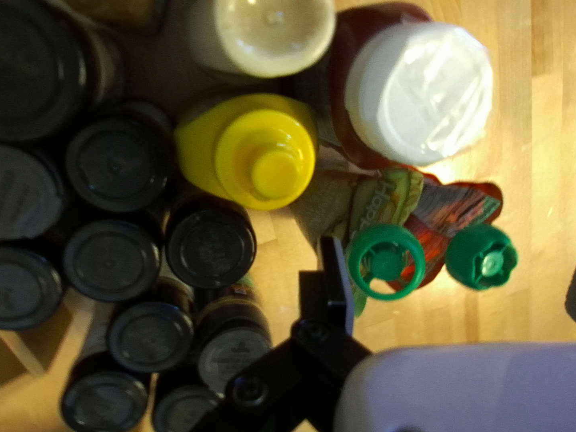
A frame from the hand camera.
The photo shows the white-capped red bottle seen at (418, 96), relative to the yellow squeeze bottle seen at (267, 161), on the right.
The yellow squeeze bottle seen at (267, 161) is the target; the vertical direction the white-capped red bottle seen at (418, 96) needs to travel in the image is down.
